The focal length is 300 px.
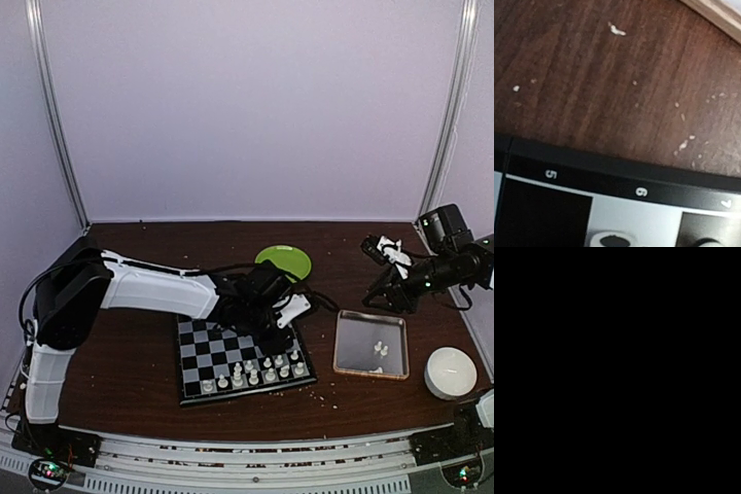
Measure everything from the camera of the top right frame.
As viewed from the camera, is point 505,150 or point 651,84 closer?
point 505,150

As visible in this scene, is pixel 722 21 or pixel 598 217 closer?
pixel 598 217

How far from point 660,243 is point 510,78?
88 mm

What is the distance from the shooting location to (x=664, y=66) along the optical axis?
0.12m

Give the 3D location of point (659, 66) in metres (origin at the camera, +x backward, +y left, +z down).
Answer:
(-0.124, -0.017, -0.024)

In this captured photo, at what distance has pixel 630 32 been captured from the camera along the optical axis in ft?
0.41

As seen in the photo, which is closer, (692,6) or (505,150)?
(505,150)

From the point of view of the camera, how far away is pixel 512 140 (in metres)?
0.10

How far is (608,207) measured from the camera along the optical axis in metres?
0.10

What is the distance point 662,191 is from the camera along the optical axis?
103mm

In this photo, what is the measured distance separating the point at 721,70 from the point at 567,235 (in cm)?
9.2

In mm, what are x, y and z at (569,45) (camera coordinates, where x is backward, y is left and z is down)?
(-123, 20, -33)

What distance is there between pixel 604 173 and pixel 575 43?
0.186ft

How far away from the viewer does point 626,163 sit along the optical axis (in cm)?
10.4

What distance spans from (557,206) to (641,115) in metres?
0.05

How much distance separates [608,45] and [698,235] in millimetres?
83

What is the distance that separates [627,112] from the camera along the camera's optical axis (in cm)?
12.1

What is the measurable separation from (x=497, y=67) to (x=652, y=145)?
2.88 inches

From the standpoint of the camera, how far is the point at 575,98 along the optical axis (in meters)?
0.12

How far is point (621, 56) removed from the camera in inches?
4.86

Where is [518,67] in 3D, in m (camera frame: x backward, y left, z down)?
(-0.121, 0.042, -0.023)
